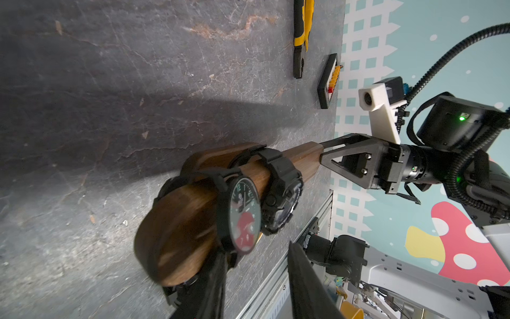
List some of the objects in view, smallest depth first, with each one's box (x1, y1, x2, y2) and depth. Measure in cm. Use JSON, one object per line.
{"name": "black wristwatch", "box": [229, 145, 304, 235], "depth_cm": 13.6}
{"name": "yellow and black pliers", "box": [293, 0, 314, 78], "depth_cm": 31.4}
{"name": "black rectangular tool", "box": [317, 53, 342, 109], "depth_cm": 47.2}

